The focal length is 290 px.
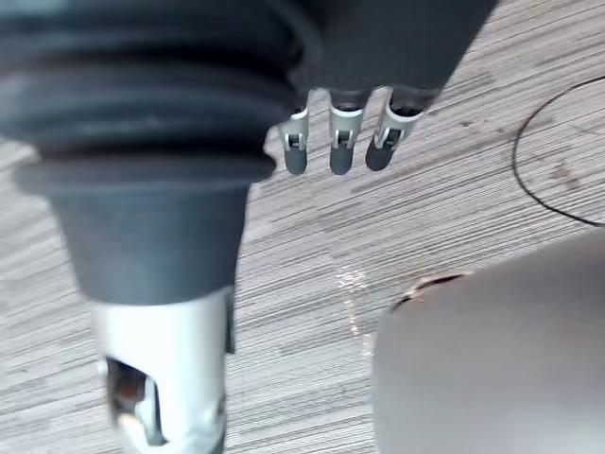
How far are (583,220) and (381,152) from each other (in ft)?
1.872

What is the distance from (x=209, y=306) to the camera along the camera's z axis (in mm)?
68

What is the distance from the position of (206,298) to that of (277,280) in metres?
0.605

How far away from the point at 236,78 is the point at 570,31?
89.4 cm

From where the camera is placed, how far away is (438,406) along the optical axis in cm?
17.0

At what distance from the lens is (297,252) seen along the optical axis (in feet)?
2.191

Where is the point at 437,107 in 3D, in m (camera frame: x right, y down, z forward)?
(0.312, -0.286, 0.627)

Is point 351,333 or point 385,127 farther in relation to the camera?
point 351,333

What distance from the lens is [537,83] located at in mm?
572

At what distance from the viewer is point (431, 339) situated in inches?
7.74

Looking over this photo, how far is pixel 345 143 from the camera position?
16.1 centimetres

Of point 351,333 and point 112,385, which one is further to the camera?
point 351,333

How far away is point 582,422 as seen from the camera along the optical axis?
10.8 cm

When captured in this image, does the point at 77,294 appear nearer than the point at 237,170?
No

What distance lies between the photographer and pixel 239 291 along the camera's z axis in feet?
2.239

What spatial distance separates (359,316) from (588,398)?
505 millimetres

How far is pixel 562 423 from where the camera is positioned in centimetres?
11.4

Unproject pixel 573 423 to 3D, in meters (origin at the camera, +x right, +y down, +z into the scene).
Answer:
(0.112, 0.075, 0.111)

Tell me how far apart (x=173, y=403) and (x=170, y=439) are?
0.012 metres

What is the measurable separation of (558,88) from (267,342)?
798mm

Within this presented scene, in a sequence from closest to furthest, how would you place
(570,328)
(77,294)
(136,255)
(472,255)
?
(136,255) < (570,328) < (472,255) < (77,294)

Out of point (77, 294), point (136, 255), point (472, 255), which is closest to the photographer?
point (136, 255)

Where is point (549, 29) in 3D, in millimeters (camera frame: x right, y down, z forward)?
(548, -447, 595)
